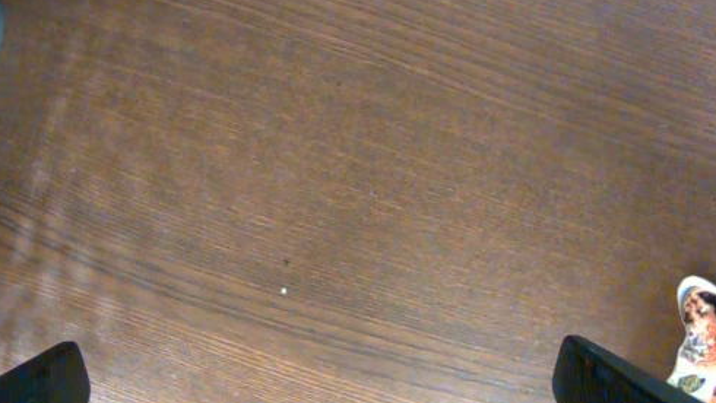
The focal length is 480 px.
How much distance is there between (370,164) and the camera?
0.903 ft

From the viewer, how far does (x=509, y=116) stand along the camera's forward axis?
280mm

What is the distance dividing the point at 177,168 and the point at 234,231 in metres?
0.05

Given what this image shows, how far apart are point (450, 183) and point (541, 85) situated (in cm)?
7.8

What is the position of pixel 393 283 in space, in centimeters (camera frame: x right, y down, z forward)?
(2.0, 4.7, 27.4)

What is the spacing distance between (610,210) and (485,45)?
0.12m

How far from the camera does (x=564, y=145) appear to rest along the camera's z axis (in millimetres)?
281

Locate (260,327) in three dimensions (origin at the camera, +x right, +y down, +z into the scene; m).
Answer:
(-0.056, 0.072, 0.270)

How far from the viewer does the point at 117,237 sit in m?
0.27

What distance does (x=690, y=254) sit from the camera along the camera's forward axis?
28.3 cm

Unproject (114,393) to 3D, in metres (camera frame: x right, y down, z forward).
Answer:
(-0.141, 0.111, 0.264)

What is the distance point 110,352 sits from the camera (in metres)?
0.27

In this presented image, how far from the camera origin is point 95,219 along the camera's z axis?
0.874 ft

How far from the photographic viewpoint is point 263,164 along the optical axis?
0.893ft

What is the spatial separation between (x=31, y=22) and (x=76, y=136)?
7.5cm

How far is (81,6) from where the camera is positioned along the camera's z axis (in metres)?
0.27

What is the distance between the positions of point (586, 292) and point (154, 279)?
9.78 inches

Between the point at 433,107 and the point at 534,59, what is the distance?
0.07 metres
